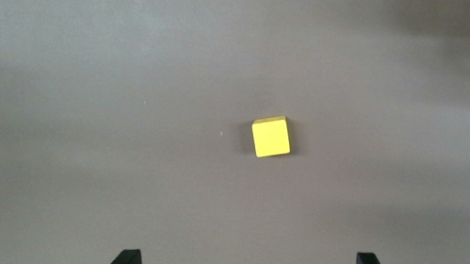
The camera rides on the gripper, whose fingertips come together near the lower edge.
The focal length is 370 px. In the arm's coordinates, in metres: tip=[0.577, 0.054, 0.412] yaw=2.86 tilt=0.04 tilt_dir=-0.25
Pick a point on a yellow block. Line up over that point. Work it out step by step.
Yellow block: at (271, 137)
Spot straight below the gripper: (277, 140)
Offset right in the image: about -0.009 m
Offset up in the image: about 0.006 m
Image right, in the arm's axes = (cos(yaw), sin(yaw)) = (cos(2.86), sin(2.86)) = (-0.961, 0.278)
Image up, in the arm's axes = (-sin(yaw), cos(yaw)) = (-0.278, -0.961)
Move = offset right * image right + offset up * image up = -0.009 * (-0.961, 0.278) + 0.006 * (-0.278, -0.961) = (0.007, -0.008) m
New position = tip + move = (0.577, 0.054) + (0.007, -0.008) = (0.584, 0.046) m
Distance to move = sqrt(0.007^2 + (-0.008)^2) = 0.011 m
Lined up before moving (within 0.02 m)? 0.011 < 0.02, so yes
